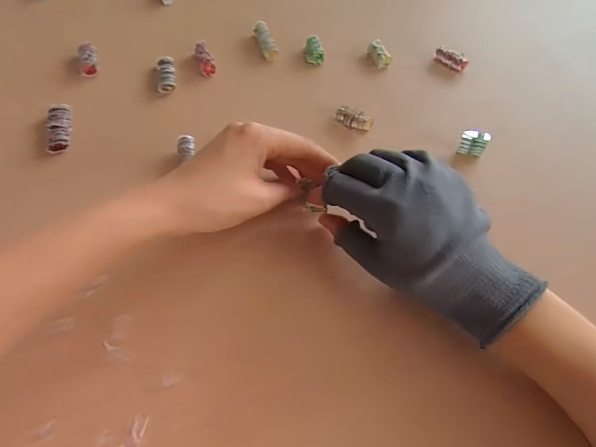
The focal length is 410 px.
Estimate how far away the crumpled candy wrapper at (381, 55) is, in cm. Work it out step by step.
Endpoints: (370, 42), (387, 67)
True size ≈ 3.2 cm
Size in pixels = √((387 − 370)² + (67 − 42)²) = 30 px
Distance = focal length × true size ÷ size in pixels = 410 × 3.2 ÷ 30 = 43.7 cm
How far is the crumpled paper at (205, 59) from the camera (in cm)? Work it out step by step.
Endpoints: (199, 41), (211, 77)
True size ≈ 3.8 cm
Size in pixels = √((211 − 199)² + (77 − 41)²) = 38 px
Distance = focal length × true size ÷ size in pixels = 410 × 3.8 ÷ 38 = 41.0 cm
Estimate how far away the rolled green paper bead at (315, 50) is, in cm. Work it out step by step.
Endpoints: (314, 34), (314, 65)
True size ≈ 3.2 cm
Size in pixels = 65 − 34 = 31 px
Distance = focal length × true size ÷ size in pixels = 410 × 3.2 ÷ 31 = 42.3 cm
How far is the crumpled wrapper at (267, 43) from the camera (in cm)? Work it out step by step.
Endpoints: (257, 21), (273, 59)
True size ≈ 4.3 cm
Size in pixels = √((273 − 257)² + (59 − 21)²) = 41 px
Distance = focal length × true size ÷ size in pixels = 410 × 4.3 ÷ 41 = 43.0 cm
